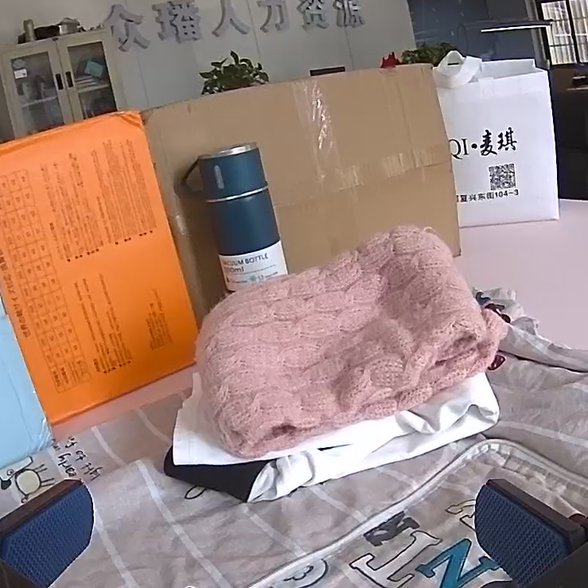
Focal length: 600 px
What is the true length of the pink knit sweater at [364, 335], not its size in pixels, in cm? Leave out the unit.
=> 19.3
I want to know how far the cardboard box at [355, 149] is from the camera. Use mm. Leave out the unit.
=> 704
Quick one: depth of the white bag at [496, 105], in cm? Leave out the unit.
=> 80.6
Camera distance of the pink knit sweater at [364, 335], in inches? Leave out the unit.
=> 16.0
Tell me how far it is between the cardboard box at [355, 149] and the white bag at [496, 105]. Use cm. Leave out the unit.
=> 28.3
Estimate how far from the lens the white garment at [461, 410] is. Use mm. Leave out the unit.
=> 393
